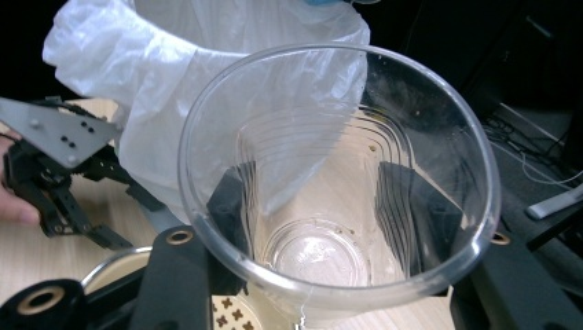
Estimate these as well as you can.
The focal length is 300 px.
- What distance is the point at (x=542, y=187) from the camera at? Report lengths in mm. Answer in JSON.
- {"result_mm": 1617}
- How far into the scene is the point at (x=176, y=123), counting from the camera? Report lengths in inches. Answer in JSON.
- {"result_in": 8.4}
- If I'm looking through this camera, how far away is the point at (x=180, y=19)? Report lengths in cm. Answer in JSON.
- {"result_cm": 32.0}
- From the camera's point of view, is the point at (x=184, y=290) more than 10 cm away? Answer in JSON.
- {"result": false}
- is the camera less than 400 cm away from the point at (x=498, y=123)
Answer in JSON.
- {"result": true}
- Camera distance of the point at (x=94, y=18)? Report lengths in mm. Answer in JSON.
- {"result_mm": 200}
